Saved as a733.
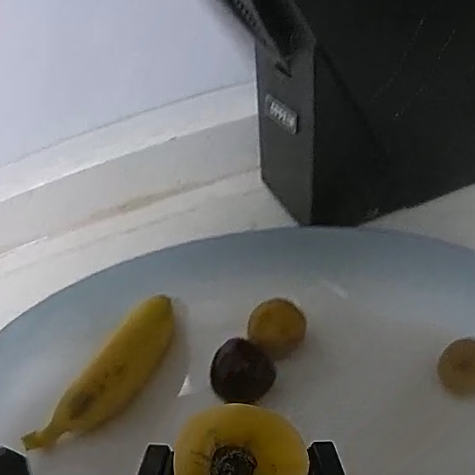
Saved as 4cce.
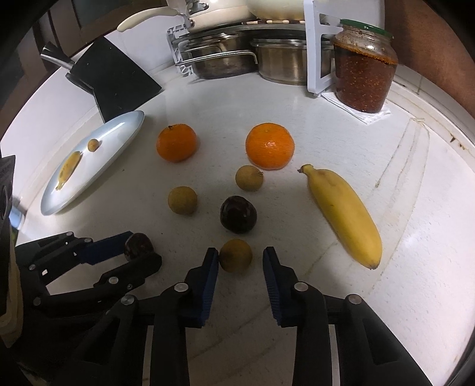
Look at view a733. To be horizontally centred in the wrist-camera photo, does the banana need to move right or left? right
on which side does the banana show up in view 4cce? right
